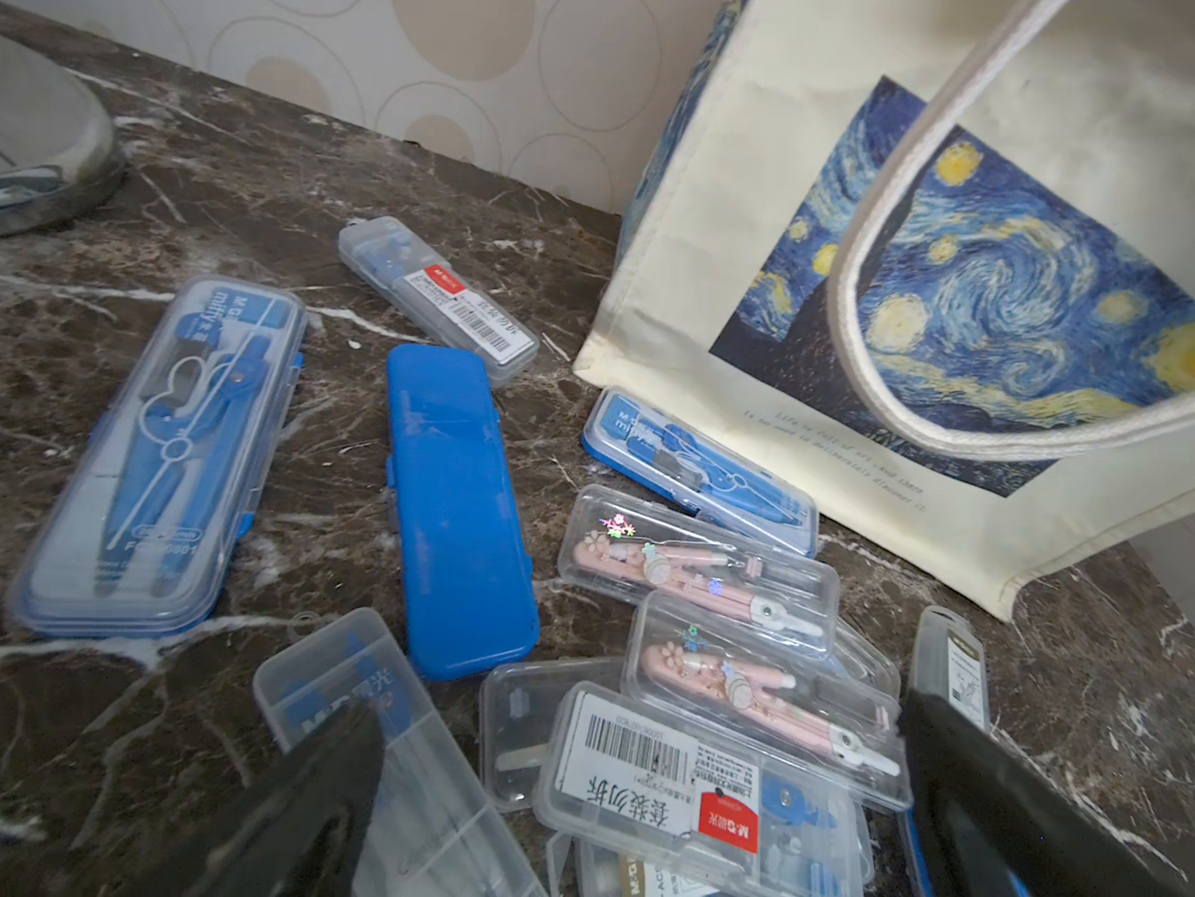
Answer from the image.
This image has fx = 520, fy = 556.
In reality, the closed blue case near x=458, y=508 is 5.0 cm wide.
